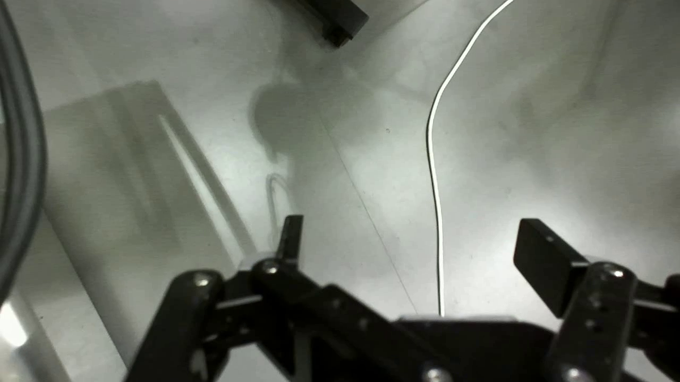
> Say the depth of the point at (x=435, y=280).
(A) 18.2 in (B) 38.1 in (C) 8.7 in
B
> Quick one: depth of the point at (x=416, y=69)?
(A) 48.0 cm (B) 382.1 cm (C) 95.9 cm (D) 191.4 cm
C
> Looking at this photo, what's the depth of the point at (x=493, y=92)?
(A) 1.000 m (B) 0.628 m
A
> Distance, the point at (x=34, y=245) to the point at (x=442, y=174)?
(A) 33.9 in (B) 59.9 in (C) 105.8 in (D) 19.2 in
A
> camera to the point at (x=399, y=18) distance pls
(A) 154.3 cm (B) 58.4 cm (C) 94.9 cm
C
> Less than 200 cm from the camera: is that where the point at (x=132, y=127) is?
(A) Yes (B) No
A
